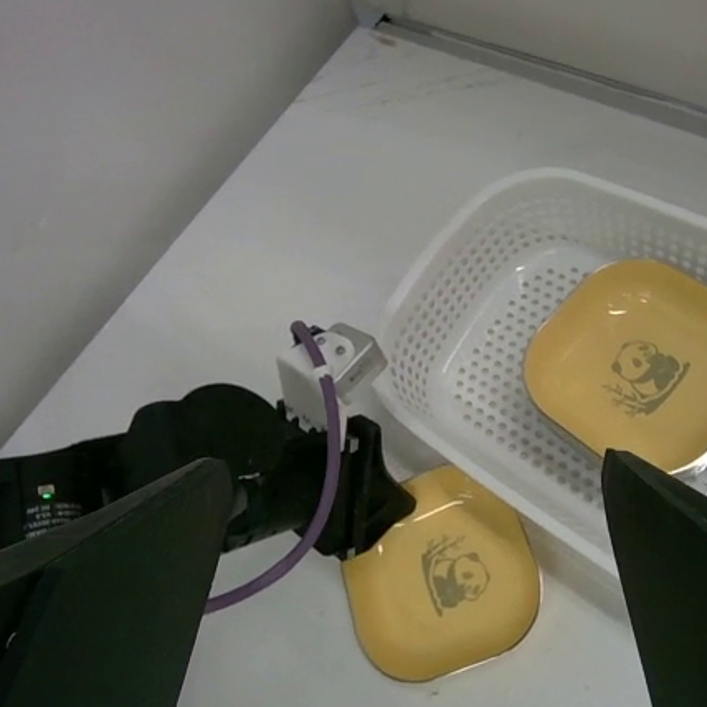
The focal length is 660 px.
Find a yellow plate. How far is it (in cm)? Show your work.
Position in the image: (443, 595)
Edges: (351, 605), (525, 540)
Size in the image = sqrt((525 - 351)^2 + (605 - 540)^2) = 186 px
Physical size: about 14.5 cm
Depth = focal length * physical size / size in the image = 660 * 14.5 / 186 = 51.5 cm
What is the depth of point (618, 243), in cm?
52.7
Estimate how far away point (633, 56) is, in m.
0.601
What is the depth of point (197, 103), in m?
0.741
